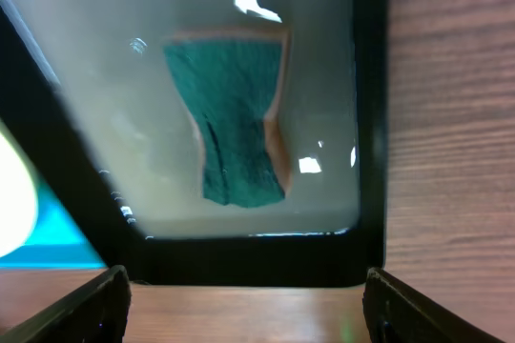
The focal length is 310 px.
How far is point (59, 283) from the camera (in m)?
0.330
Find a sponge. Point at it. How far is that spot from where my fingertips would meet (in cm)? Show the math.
Where the fingertips would meet: pixel (244, 283), depth ≈ 9.5 cm
Sponge: pixel (225, 63), depth ≈ 13.5 cm
Forward = object depth - fingertip depth = 13.5 - 9.5 = 4.0 cm
Right of the fingertips ≈ -0.8 cm
Down from the fingertips ≈ -8.2 cm
Straight-line distance = √(forward² + right² + down²) = √(4.0² + (-0.8)² + (-8.2)²) = 9.2 cm
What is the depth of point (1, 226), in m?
0.261
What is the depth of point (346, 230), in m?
0.213
